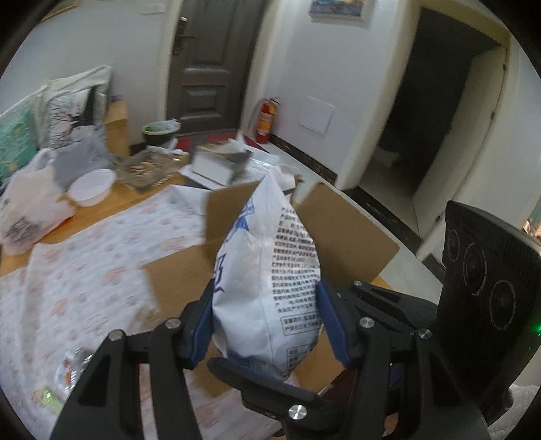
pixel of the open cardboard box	(342,244)
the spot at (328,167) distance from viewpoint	1.690 metres
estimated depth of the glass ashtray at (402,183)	not found
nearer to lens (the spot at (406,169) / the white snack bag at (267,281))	the white snack bag at (267,281)
